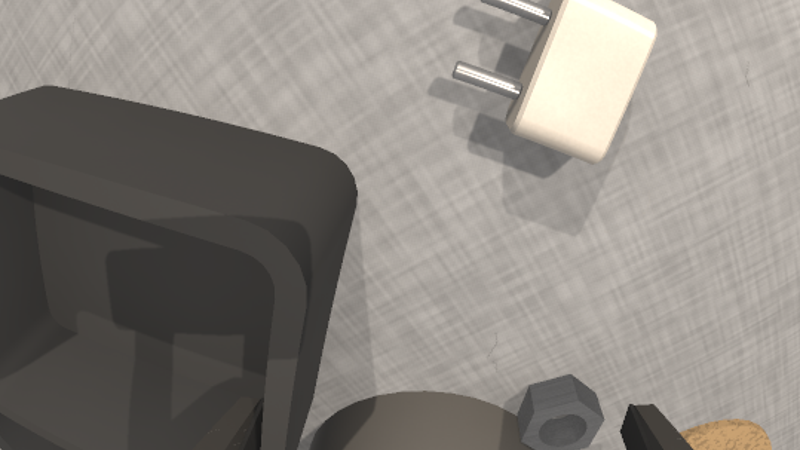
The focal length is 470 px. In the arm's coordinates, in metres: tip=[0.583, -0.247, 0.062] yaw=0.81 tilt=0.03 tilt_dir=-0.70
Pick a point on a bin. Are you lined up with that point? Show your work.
Bin: pixel (128, 293)
Going straight down, the gripper lands at: (448, 355)
Offset right in the picture ≈ -0.113 m
Offset up in the picture ≈ 0.022 m
Picture right, in the arm's axes = (cos(yaw), sin(yaw)) = (cos(0.81), sin(0.81)) = (0.689, 0.724)
Picture up, in the arm's axes = (-sin(yaw), cos(yaw)) = (-0.724, 0.689)
Move = offset right × picture right + offset up × picture up = -0.113 × (0.689, 0.724) + 0.022 × (-0.724, 0.689) = (-0.094, -0.067) m
New position = tip + move = (0.583, -0.247) + (-0.094, -0.067) = (0.489, -0.314) m
Length of the move = √((-0.094)² + (-0.067)²) = 0.115 m
Lined up (within 0.02 m)? 0.115 ≥ 0.02, so no
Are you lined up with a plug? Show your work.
Plug: pixel (570, 70)
Going straight down, the gripper lands at: (448, 355)
Offset right in the picture ≈ 0.024 m
Offset up in the picture ≈ 0.091 m
Picture right, in the arm's axes = (cos(yaw), sin(yaw)) = (cos(0.81), sin(0.81)) = (0.689, 0.724)
Picture up, in the arm's axes = (-sin(yaw), cos(yaw)) = (-0.724, 0.689)
Move = offset right × picture right + offset up × picture up = 0.024 × (0.689, 0.724) + 0.091 × (-0.724, 0.689) = (-0.049, 0.080) m
New position = tip + move = (0.583, -0.247) + (-0.049, 0.080) = (0.534, -0.167) m
Length of the move = √((-0.049)² + 0.080²) = 0.094 m
Lined up (within 0.02 m)? 0.094 ≥ 0.02, so no
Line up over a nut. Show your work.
Nut: pixel (563, 428)
Going straight down, the gripper lands at: (448, 355)
Offset right in the picture ≈ 0.042 m
Offset up in the picture ≈ -0.030 m
Picture right, in the arm's axes = (cos(yaw), sin(yaw)) = (cos(0.81), sin(0.81)) = (0.689, 0.724)
Picture up, in the arm's axes = (-sin(yaw), cos(yaw)) = (-0.724, 0.689)
Move = offset right × picture right + offset up × picture up = 0.042 × (0.689, 0.724) + (-0.030) × (-0.724, 0.689) = (0.051, 0.010) m
New position = tip + move = (0.583, -0.247) + (0.051, 0.010) = (0.634, -0.237) m
Length of the move = √(0.051² + 0.010²) = 0.052 m
Lined up before the move (within 0.02 m)? 0.052 ≥ 0.02, so no
